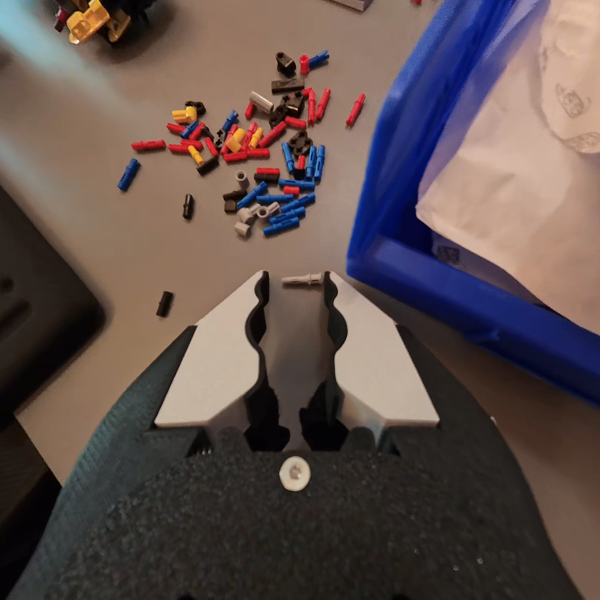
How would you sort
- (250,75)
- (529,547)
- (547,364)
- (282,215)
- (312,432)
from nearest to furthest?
(529,547) → (547,364) → (312,432) → (282,215) → (250,75)

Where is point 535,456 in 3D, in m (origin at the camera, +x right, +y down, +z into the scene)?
(0.119, 0.079, 0.127)

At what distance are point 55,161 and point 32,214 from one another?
1.76 inches

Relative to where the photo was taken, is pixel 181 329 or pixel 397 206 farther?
pixel 181 329

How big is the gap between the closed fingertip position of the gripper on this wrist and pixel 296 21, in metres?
0.21

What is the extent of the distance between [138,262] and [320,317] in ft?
0.41

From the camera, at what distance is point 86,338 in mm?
156

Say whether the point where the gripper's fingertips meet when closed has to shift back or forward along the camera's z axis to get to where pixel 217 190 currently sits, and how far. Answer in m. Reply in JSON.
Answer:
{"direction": "forward", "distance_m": 0.021}

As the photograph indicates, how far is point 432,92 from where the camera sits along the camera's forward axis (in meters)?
0.08

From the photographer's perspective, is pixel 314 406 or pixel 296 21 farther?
pixel 296 21

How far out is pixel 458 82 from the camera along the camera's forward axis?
0.10 m

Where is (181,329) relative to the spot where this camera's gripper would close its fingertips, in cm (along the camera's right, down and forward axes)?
(-7.3, 3.4, 0.4)

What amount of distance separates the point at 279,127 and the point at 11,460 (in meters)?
0.28

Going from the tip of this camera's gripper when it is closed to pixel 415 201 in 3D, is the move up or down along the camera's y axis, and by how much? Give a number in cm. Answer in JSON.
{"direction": "up", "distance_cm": 4.1}

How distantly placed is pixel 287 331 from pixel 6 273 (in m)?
0.17

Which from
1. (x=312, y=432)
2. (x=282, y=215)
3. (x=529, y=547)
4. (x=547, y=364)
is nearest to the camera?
(x=529, y=547)

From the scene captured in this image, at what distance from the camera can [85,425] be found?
0.15 meters

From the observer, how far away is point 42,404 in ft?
0.50

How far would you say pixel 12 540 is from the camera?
0.16 meters

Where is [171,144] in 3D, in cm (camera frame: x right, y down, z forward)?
(-9.4, -11.4, 18.4)

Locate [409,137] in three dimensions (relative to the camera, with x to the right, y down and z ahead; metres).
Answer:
(0.033, -0.050, 0.077)

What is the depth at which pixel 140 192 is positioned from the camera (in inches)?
7.01

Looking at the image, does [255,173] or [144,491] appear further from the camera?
[255,173]

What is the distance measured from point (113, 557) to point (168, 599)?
0.45 inches

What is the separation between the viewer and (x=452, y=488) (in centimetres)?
4.7

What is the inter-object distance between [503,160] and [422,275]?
5.4cm

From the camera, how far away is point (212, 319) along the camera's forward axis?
0.10 metres
